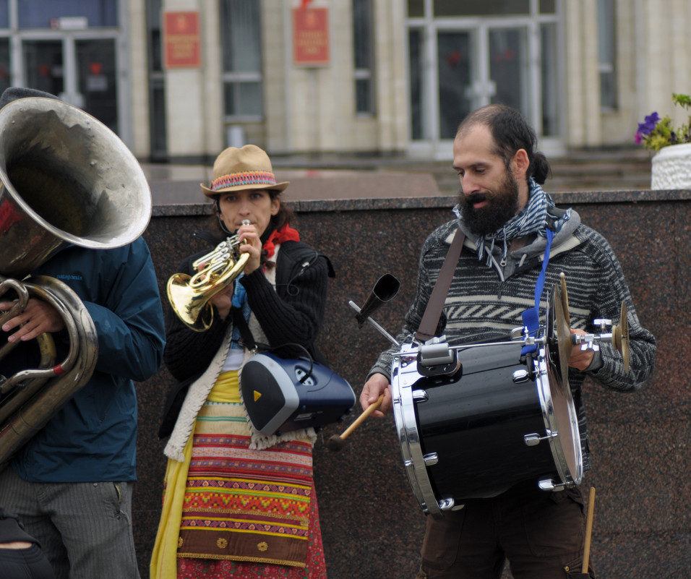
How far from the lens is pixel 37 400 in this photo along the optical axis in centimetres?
578

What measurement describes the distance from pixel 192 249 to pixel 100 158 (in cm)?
305

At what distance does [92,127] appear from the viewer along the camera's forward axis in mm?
6094

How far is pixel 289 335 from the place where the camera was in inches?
274

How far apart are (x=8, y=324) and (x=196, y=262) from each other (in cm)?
134

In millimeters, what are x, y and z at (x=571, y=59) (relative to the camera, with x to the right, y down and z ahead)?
(3660, -3724, 31812)

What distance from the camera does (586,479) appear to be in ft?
29.9

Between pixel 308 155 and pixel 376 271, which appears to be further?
pixel 308 155

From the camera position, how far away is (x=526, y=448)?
5.37 m

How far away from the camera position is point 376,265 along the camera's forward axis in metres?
9.25

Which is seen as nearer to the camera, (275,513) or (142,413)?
(275,513)

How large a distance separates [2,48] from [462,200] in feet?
90.2

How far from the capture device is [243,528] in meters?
6.93

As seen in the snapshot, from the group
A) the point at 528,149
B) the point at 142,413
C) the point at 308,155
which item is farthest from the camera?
the point at 308,155

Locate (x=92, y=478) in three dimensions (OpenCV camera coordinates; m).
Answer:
(-0.77, 0.57, 5.96)

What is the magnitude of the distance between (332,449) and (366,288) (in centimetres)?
381

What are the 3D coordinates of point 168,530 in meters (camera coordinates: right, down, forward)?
(-0.62, 0.85, 6.90)

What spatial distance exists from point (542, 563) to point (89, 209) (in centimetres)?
175

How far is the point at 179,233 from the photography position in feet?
30.0

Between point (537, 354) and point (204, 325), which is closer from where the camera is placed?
point (537, 354)

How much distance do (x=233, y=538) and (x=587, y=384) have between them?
284cm

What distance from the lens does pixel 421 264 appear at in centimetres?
671

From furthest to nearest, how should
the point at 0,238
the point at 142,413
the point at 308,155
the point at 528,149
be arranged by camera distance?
the point at 308,155, the point at 142,413, the point at 528,149, the point at 0,238
